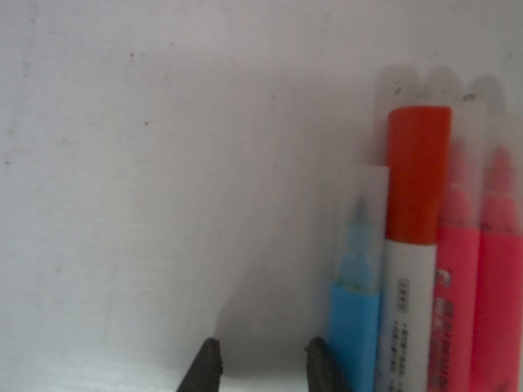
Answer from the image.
### If the pink pen at x=504, y=239 were mistakenly moved to exactly where the red cap at x=420, y=124 is, would it shift to the right or left? Format: JSON
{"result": "left"}

### To approach the pink pen at x=504, y=239 from the side away from the red cap at x=420, y=124, do I come in from the right or left, in the camera view? Format: JSON
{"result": "right"}

